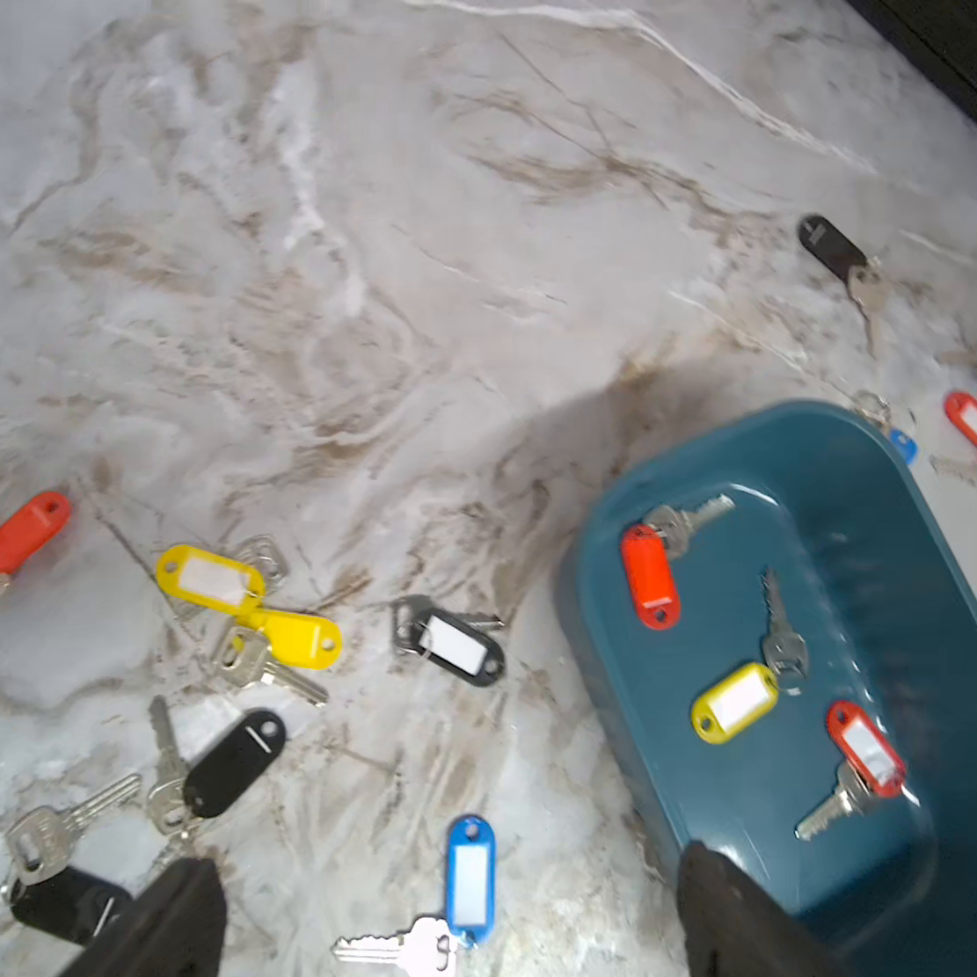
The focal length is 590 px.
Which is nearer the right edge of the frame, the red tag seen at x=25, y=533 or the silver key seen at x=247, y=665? The silver key
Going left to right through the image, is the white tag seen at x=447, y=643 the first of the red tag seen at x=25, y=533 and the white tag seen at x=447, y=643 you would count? No
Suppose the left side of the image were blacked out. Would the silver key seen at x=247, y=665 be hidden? Yes
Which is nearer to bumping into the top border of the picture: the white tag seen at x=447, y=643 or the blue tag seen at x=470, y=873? The white tag
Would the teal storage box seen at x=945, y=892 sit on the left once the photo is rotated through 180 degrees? Yes
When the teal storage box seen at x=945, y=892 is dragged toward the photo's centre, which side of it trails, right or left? Right
